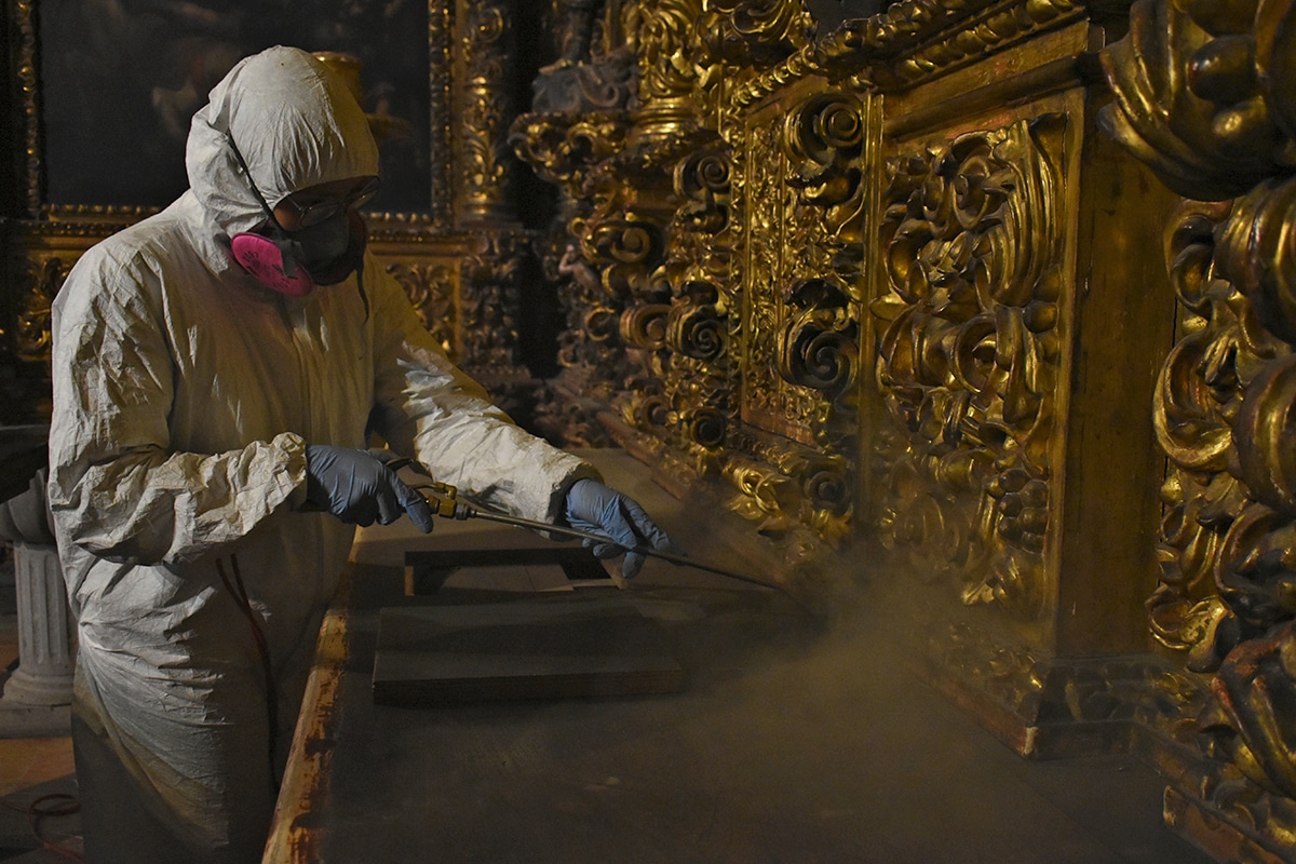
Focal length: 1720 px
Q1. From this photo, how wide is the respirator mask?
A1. Approximately 0.19 m.

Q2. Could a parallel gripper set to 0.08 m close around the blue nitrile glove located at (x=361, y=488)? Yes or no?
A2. No.

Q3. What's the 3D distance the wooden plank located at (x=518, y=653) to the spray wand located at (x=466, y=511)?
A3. Approximately 0.29 m.

